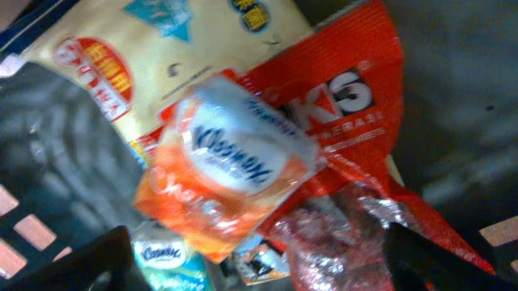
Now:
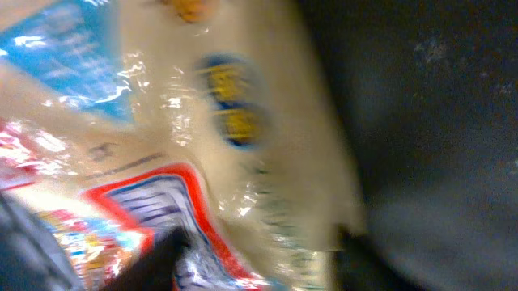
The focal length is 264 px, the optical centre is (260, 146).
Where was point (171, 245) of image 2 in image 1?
on the gripper
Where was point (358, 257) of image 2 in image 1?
on the gripper
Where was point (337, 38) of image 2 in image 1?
out of view
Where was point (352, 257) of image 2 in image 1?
on the gripper
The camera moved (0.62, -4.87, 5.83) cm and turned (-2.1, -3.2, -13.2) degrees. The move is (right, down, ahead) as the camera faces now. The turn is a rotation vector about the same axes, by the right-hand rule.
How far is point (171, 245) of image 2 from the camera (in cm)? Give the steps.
In image 1: it moves with the camera, so can't triangulate
Estimated depth ≈ 8.9 cm
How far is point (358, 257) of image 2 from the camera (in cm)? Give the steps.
In image 1: it moves with the camera, so can't triangulate
Estimated depth ≈ 7.7 cm
